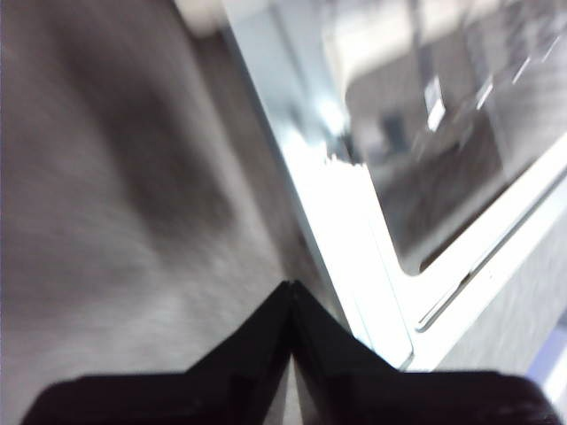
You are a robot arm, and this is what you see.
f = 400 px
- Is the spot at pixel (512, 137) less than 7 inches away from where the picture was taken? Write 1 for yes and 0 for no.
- 0
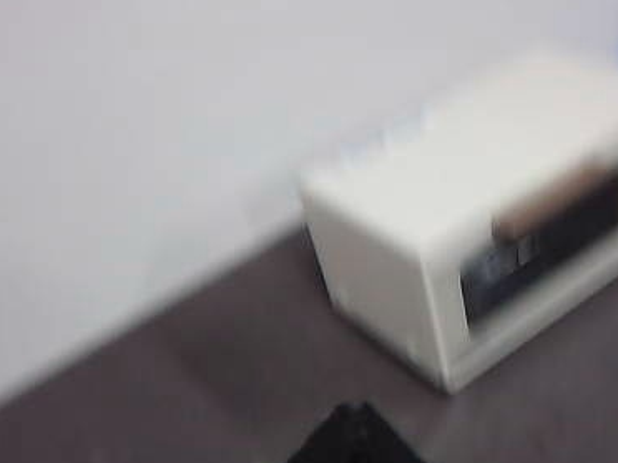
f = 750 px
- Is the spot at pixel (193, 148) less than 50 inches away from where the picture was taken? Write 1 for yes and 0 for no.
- 1
